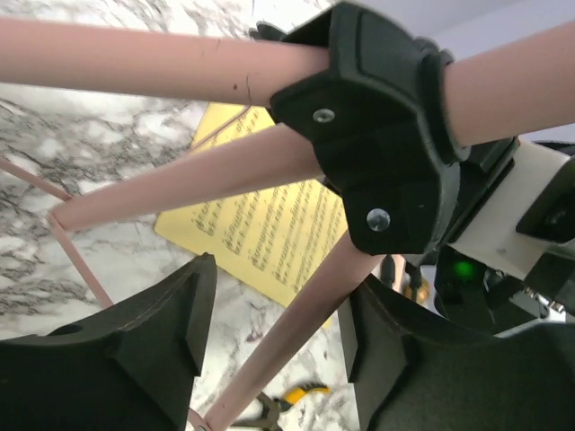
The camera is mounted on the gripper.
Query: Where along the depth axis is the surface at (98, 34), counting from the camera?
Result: Looks like 8.8 cm.
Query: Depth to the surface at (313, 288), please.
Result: About 12.4 cm.
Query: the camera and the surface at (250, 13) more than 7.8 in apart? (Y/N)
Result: Y
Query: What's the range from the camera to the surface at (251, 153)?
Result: It's roughly 11.9 cm from the lens.
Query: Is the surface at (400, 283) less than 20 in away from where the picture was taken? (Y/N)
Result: N
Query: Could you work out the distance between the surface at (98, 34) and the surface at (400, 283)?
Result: It's about 68.5 cm.
